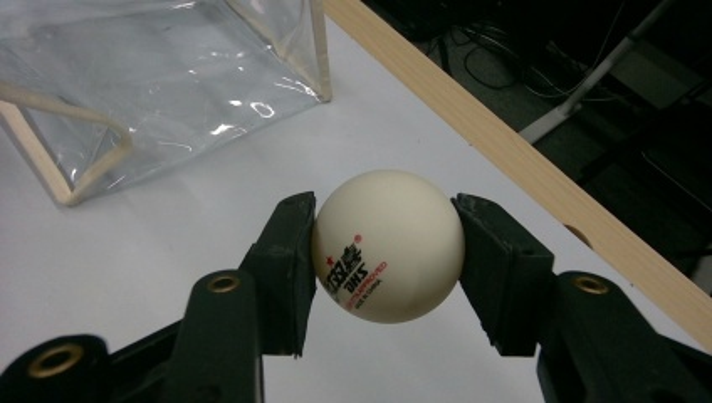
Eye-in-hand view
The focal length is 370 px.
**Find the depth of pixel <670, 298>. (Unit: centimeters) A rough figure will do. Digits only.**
36

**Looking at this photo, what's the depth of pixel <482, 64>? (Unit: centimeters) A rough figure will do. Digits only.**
162

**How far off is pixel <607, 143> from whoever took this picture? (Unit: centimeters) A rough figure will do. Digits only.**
150

